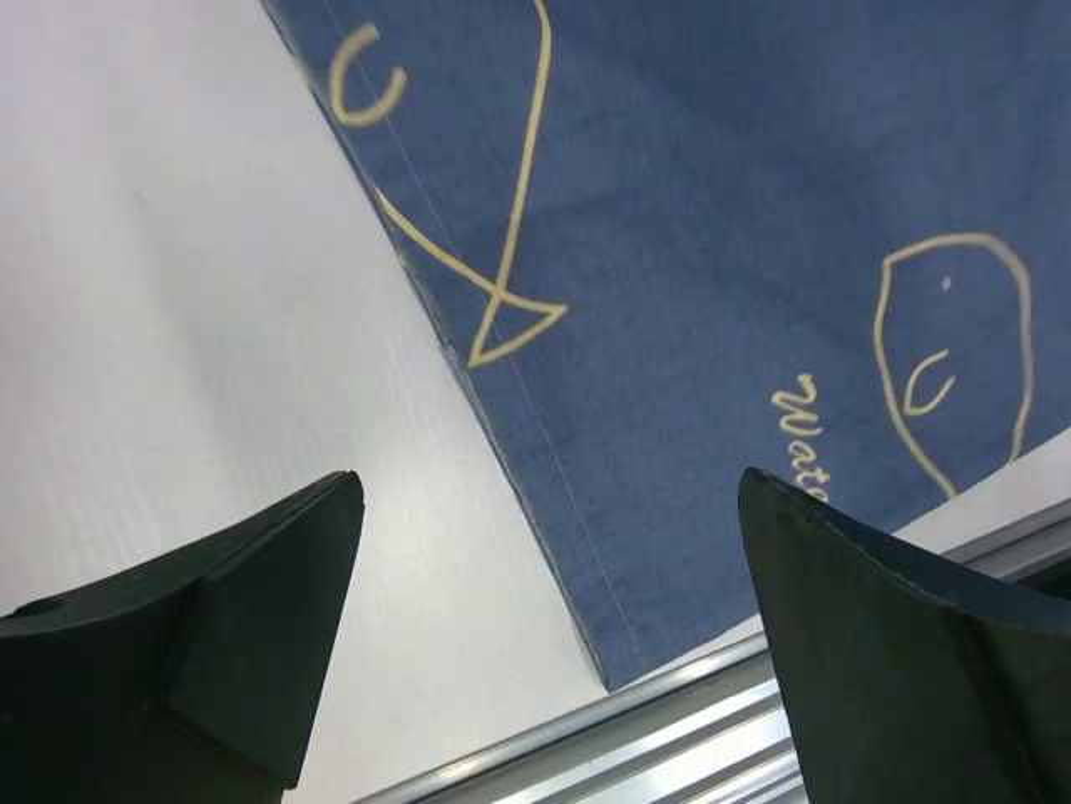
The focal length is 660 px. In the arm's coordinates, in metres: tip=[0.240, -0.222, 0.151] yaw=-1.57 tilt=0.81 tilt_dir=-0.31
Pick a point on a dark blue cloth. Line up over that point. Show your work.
Dark blue cloth: pixel (790, 242)
Spot straight below the gripper: (454, 415)
Offset right in the picture: about 0.165 m
Offset up in the picture: about 0.078 m
Picture right, in the arm's axes = (cos(yaw), sin(yaw)) = (cos(-1.57), sin(-1.57)) = (0.001, -1.000)
Picture up, in the arm's axes = (-sin(yaw), cos(yaw)) = (1.000, 0.001)
Move = offset right * picture right + offset up * picture up = 0.165 * (0.001, -1.000) + 0.078 * (1.000, 0.001) = (0.078, -0.165) m
New position = tip + move = (0.240, -0.222) + (0.078, -0.165) = (0.318, -0.387) m
Length of the move = sqrt(0.078^2 + (-0.165)^2) = 0.183 m
Lined up before moving (within 0.02 m)? 0.183 >= 0.02, so no
